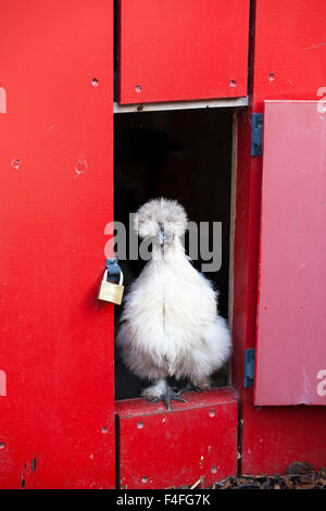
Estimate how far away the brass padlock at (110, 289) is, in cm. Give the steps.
Endpoints: (120, 271), (114, 304)
Real size ≈ 16.2 cm
Size in pixels = √((120 − 114)² + (304 − 271)²) = 34 px
Focal length ≈ 620 px
Depth = focal length × real size ÷ size in pixels = 620 × 16.2 ÷ 34 = 295.4 cm
